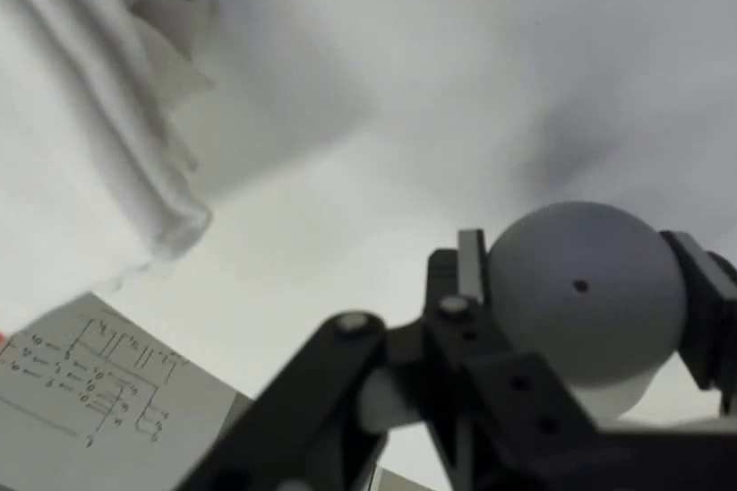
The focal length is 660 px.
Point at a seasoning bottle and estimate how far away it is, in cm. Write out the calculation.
Location: (587, 301)
Edges: (514, 223), (664, 361)
Apparent size = √((664 − 514)² + (361 − 223)²) = 204 px
Actual size ≈ 4.9 cm
Depth = focal length × actual size ÷ apparent size = 660 × 4.9 ÷ 204 = 15.9 cm
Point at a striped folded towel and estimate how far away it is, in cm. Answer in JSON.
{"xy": [10, 126], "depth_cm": 13.5}
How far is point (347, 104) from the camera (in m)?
0.18
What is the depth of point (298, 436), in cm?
9.1
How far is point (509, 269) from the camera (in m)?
0.16
